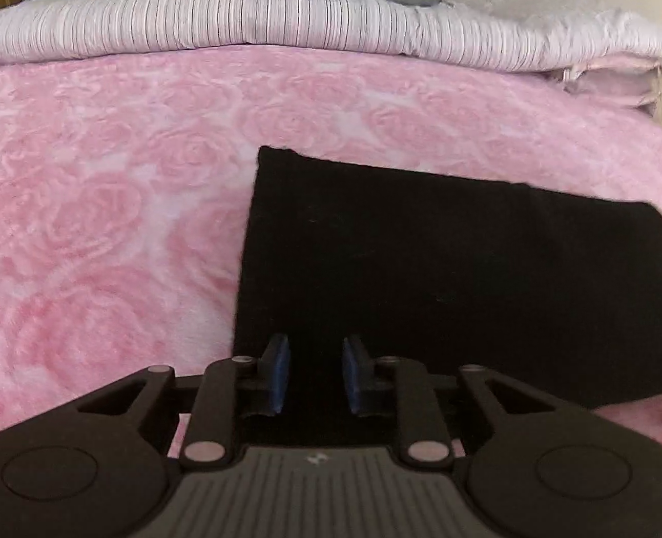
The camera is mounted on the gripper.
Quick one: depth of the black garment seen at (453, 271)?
Approximately 229mm.
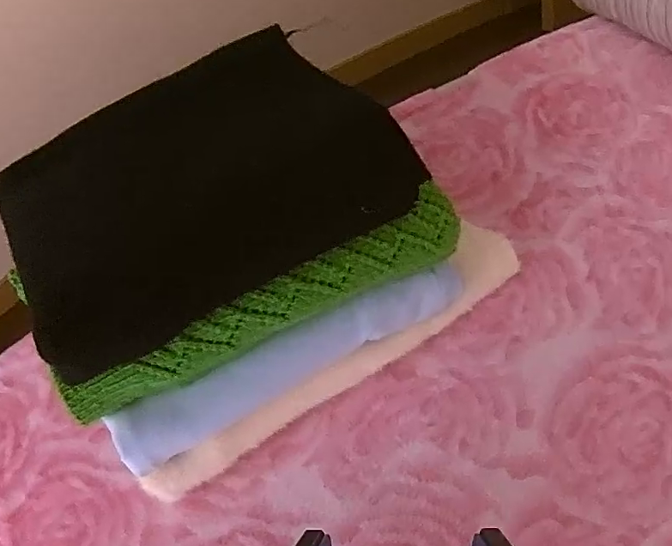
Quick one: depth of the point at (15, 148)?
Approximately 1193mm.
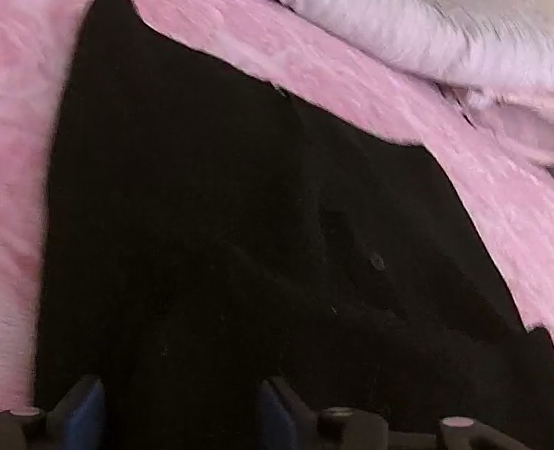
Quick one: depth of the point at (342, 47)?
Approximately 744mm.
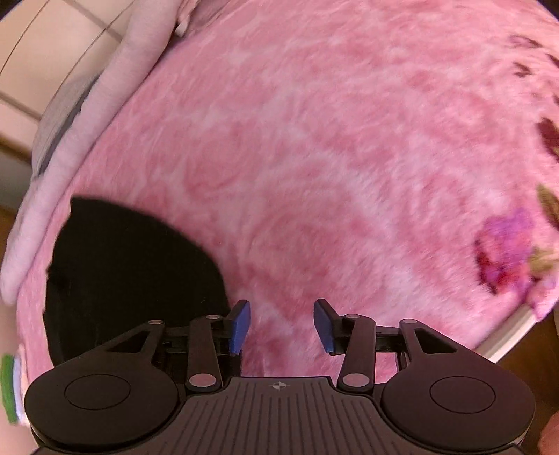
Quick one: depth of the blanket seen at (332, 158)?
Approximately 210mm.
